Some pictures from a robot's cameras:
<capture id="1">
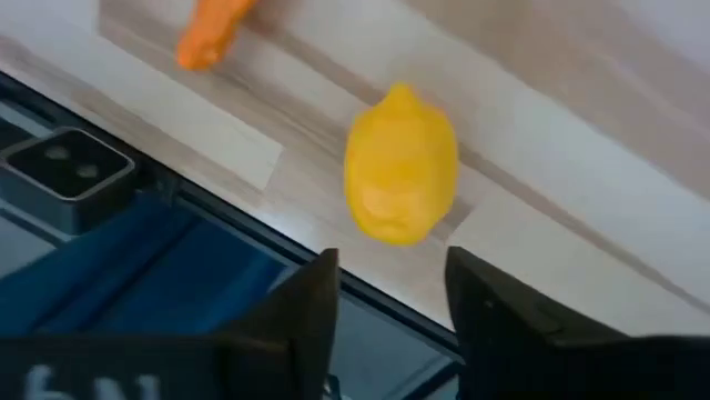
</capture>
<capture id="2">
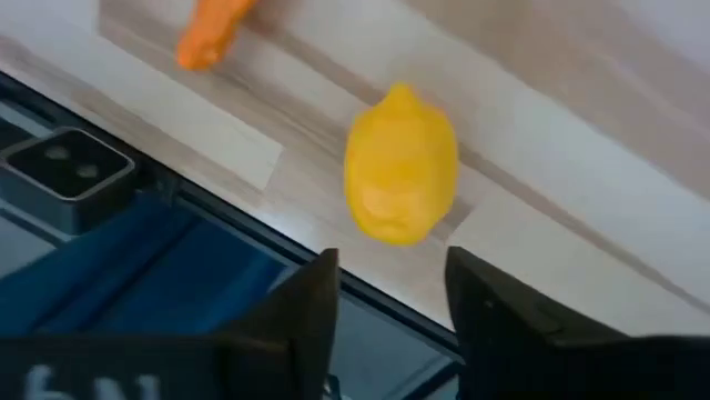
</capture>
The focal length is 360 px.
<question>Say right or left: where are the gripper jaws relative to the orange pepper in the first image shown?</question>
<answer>right</answer>
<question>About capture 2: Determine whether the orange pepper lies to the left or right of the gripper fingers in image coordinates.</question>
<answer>left</answer>
